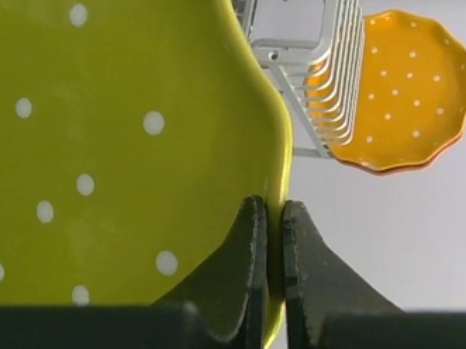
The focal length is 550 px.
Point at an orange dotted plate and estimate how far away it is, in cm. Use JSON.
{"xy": [418, 89], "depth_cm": 64.1}
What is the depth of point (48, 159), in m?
0.18
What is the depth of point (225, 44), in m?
0.17
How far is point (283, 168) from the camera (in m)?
0.14
